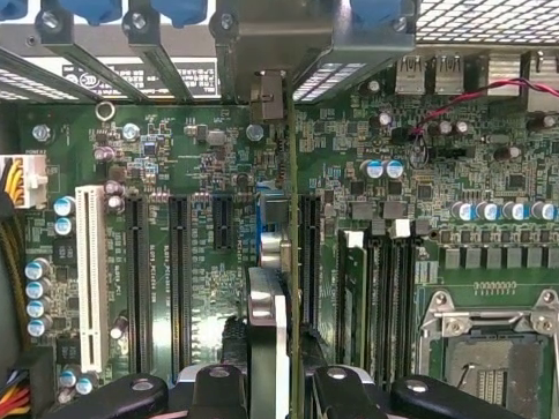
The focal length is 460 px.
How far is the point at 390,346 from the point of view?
232 millimetres

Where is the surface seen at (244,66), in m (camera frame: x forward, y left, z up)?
(0.128, 0.010, 0.041)

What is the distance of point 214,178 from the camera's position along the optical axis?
216 mm

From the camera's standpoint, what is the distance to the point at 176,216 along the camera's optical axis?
0.703 feet

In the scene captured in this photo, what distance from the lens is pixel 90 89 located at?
177 mm

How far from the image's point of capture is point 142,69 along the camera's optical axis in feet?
0.47

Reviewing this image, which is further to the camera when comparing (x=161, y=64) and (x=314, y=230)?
(x=314, y=230)

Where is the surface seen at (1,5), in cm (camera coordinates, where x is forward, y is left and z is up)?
(9.0, 5.9, 4.3)

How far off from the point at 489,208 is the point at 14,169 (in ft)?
0.71

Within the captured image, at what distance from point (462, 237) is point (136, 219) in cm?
15.9

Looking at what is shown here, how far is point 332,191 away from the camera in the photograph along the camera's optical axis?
222mm

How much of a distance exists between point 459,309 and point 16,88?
223 millimetres

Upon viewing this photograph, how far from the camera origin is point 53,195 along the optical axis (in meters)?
0.21

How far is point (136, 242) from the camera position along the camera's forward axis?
213 mm

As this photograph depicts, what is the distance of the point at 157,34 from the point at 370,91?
0.14 metres

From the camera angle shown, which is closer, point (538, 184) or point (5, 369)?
point (5, 369)

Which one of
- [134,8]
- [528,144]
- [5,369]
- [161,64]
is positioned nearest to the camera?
[134,8]
